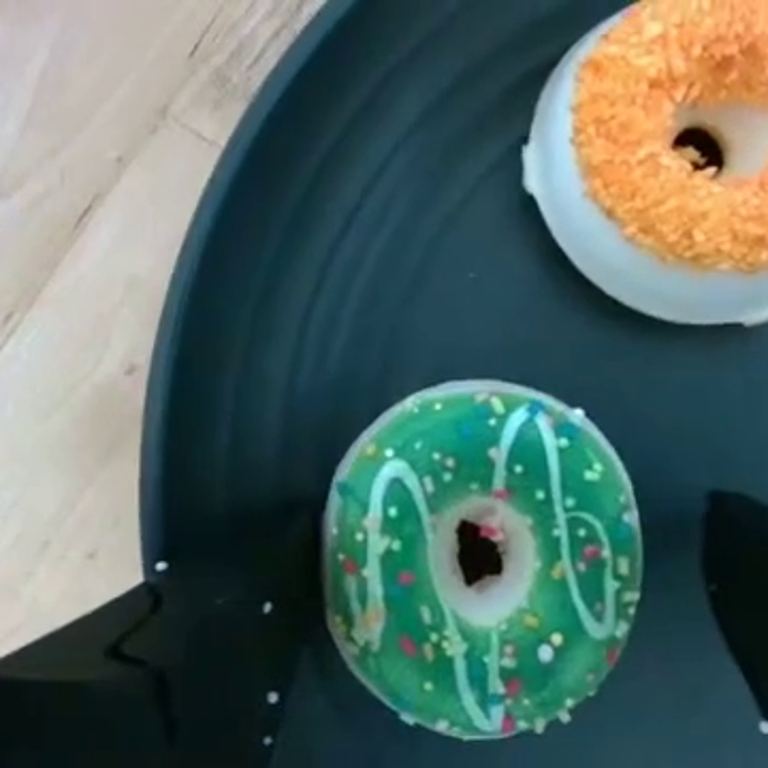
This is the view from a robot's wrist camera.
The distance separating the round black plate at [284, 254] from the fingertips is 5.2 centimeters.
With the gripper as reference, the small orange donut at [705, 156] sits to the right.
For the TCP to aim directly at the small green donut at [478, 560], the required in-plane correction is 0.4 centimeters to the left and 0.0 centimeters down.
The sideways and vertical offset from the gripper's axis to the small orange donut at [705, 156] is 2.9 centimeters to the right and 5.3 centimeters up.
